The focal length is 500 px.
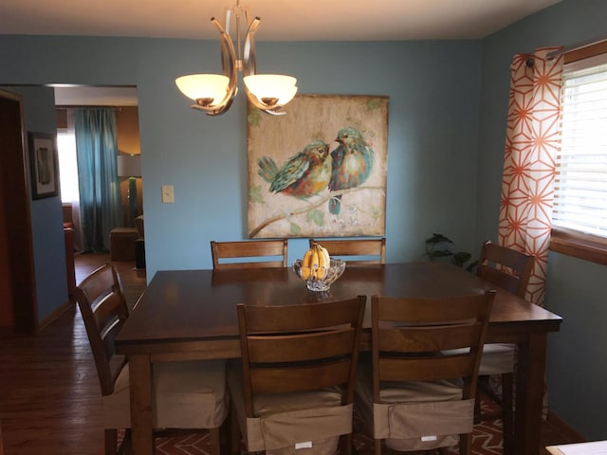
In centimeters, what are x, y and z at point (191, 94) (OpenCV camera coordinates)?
(-45, -53, 201)

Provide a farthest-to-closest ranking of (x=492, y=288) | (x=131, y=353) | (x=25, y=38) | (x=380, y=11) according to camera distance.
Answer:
(x=25, y=38), (x=380, y=11), (x=492, y=288), (x=131, y=353)

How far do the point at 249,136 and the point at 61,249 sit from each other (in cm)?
242

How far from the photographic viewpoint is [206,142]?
3.48 metres

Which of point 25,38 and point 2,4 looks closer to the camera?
point 2,4

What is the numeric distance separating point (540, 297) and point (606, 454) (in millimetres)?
1737

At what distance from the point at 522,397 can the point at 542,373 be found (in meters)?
0.13

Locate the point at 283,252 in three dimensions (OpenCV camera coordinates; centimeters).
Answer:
(-12, 14, 289)

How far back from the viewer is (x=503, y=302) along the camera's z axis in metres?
2.09

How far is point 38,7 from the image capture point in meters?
2.66

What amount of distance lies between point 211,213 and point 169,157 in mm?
478

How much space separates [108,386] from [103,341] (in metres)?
0.16

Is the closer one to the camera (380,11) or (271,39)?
(380,11)

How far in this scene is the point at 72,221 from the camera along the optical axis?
812 centimetres

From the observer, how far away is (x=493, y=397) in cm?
234

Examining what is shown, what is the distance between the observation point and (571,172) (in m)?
2.68

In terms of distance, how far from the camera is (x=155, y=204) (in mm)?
3508

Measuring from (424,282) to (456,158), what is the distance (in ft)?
5.10

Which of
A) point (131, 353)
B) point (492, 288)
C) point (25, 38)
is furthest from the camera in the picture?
point (25, 38)

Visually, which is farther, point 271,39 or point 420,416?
point 271,39

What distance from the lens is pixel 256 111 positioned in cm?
344

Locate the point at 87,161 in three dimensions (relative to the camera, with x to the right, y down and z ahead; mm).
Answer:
(-3390, -1036, 7906)

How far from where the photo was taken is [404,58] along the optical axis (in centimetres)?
352
